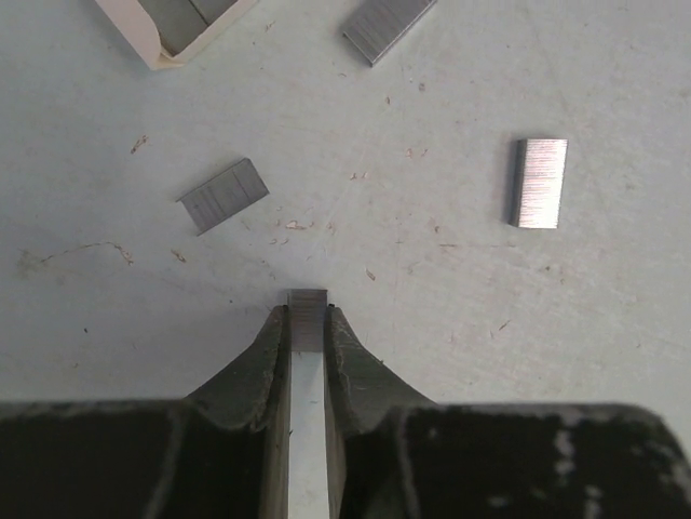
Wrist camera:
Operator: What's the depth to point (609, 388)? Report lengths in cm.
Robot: About 16.0 centimetres.
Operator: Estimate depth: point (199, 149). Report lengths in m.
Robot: 0.142 metres, roughly.
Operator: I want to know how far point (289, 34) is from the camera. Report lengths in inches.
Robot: 5.4 inches or so.
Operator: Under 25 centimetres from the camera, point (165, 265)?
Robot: yes
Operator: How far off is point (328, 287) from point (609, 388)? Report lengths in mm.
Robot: My estimate is 100 millimetres.
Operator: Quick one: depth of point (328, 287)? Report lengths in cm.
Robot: Around 15.2 centimetres.
